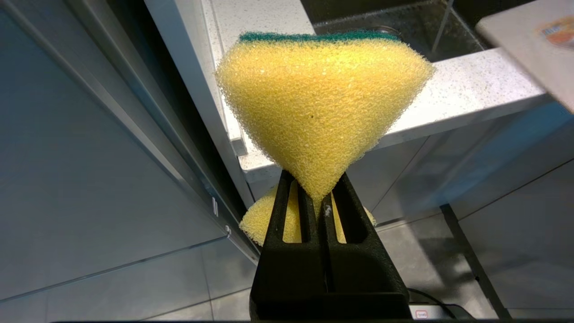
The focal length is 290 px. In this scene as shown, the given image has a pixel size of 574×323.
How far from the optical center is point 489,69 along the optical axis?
1.448 feet

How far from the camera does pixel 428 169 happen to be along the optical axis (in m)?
0.657

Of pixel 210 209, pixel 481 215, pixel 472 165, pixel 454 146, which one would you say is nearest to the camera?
pixel 210 209

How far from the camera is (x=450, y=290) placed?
3.562 feet

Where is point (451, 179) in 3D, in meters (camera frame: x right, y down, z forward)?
(0.448, 0.039, 0.801)

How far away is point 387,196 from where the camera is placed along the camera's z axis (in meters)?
0.764

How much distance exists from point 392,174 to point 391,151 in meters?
0.129

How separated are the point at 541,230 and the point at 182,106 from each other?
36.95 inches

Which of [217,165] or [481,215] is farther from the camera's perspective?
[481,215]

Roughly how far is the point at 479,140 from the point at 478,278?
30.53 inches

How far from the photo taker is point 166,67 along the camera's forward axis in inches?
10.03

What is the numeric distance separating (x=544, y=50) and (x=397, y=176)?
0.318m

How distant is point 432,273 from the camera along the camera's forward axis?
111.4 cm

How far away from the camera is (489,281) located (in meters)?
1.041

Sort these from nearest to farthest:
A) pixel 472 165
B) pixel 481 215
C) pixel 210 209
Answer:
pixel 210 209
pixel 472 165
pixel 481 215

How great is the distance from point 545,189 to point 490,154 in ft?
0.610

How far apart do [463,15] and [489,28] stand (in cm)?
33.2

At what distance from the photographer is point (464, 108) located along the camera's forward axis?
0.412 meters

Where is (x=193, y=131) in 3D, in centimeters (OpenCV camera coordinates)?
(-10.7, -3.8, 32.5)

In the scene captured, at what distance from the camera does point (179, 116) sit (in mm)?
290

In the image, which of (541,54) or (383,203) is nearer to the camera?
(541,54)

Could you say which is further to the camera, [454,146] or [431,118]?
[454,146]

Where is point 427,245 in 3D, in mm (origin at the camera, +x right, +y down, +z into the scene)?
(553, 319, 1162)
